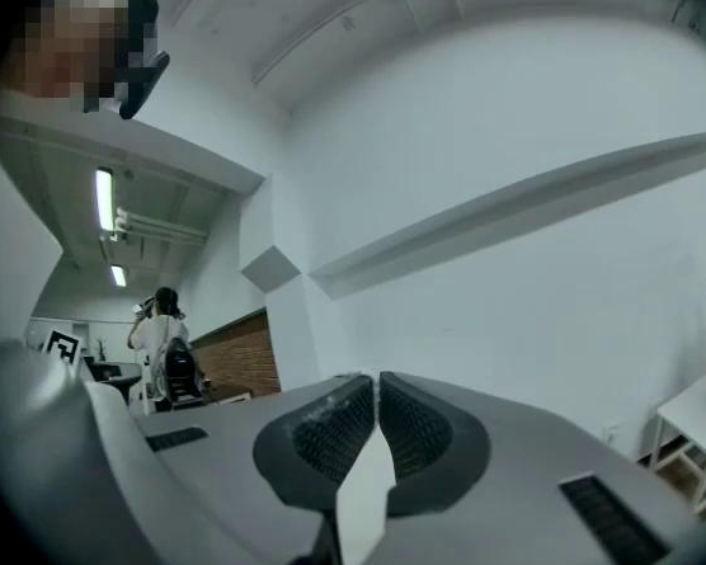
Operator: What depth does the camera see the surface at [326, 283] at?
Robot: The camera is 117.0 centimetres from the surface at [326, 283].
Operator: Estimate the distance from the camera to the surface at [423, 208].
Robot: The surface at [423, 208] sits about 73.2 centimetres away.
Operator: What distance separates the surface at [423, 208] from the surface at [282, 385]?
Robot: Best guess: 126.1 centimetres.
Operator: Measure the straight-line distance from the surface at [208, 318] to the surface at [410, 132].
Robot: Just about 282.7 centimetres.
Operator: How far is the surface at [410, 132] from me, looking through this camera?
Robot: It's 78.5 centimetres away.
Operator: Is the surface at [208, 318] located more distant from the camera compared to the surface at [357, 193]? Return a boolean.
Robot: true
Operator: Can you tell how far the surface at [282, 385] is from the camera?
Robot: That's 110.7 centimetres.
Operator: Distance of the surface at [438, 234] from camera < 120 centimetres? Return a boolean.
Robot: true
